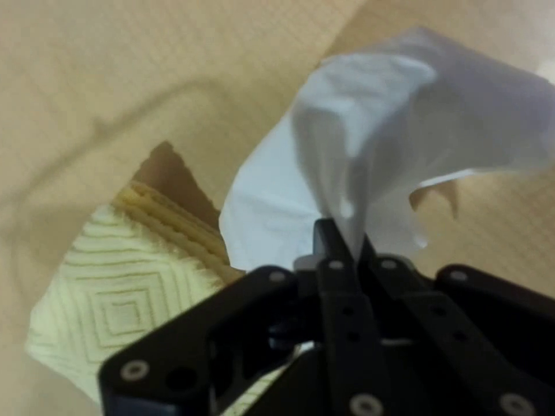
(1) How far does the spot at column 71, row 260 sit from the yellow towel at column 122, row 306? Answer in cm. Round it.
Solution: 5 cm
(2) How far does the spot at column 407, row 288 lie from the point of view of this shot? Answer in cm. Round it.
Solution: 12 cm
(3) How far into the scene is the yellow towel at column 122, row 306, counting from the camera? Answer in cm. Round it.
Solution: 28 cm
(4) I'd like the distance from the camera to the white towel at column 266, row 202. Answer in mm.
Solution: 185 mm
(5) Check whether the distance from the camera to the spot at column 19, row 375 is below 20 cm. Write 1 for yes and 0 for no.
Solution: 0
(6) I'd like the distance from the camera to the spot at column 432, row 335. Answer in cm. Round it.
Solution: 9 cm
